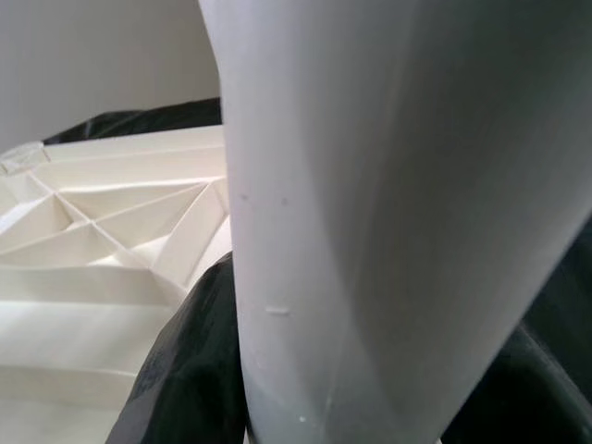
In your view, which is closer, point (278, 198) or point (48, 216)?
point (278, 198)

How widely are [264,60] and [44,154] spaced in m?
0.370

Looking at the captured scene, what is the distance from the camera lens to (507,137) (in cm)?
4.2

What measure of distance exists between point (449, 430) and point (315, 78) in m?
0.059

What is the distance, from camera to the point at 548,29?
37mm

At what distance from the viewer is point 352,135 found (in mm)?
43

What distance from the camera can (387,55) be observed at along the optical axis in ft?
0.128

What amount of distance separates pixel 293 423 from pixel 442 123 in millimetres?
48

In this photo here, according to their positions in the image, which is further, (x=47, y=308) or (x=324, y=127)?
(x=47, y=308)

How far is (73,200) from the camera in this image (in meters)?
0.293

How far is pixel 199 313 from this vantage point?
64 mm

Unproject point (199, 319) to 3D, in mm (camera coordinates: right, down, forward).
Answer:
(-16, 17, 62)

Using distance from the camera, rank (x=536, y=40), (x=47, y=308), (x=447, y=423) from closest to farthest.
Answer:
(x=536, y=40) → (x=447, y=423) → (x=47, y=308)

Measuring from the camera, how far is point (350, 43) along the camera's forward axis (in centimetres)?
3.9

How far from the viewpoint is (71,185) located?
1.089 feet

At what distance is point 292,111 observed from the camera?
4.5 cm

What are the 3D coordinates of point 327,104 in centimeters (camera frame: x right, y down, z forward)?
(0.4, -1.3, 4.3)

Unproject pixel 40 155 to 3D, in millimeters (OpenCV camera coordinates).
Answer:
(-234, -57, 337)

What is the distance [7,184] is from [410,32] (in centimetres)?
39.2

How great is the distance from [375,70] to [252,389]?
0.051 m

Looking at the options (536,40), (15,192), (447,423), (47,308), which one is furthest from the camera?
(15,192)

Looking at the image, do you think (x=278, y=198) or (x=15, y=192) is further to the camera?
(x=15, y=192)
